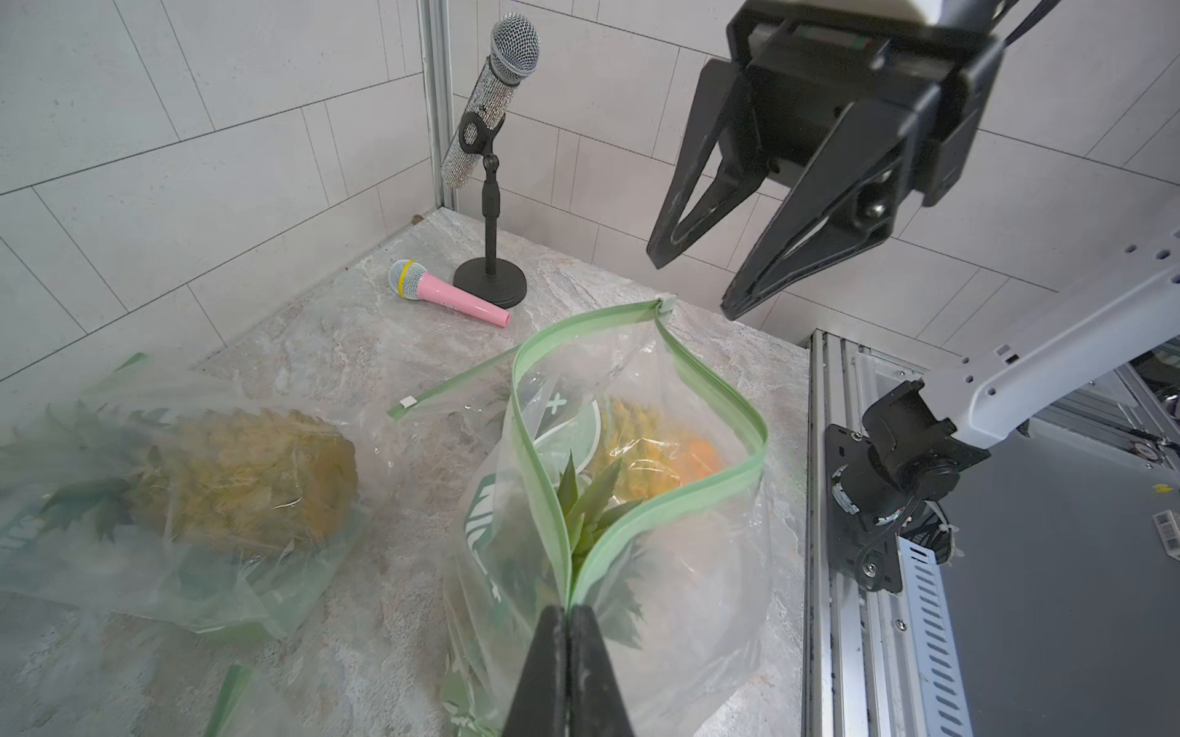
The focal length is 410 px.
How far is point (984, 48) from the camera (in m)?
0.142
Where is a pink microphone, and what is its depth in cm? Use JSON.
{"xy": [412, 280], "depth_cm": 56.1}
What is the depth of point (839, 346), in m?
0.668
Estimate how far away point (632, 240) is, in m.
0.721
